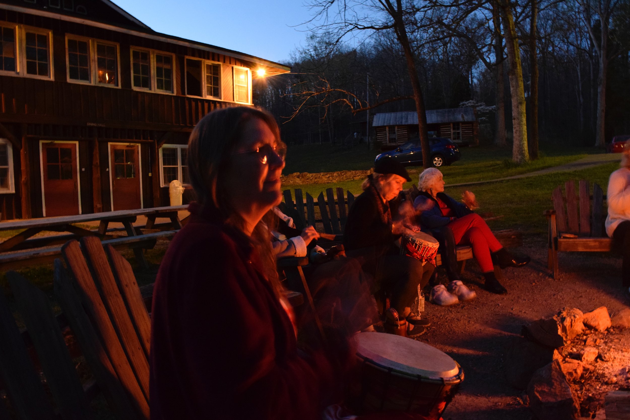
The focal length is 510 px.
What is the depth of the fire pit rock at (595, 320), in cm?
446.9
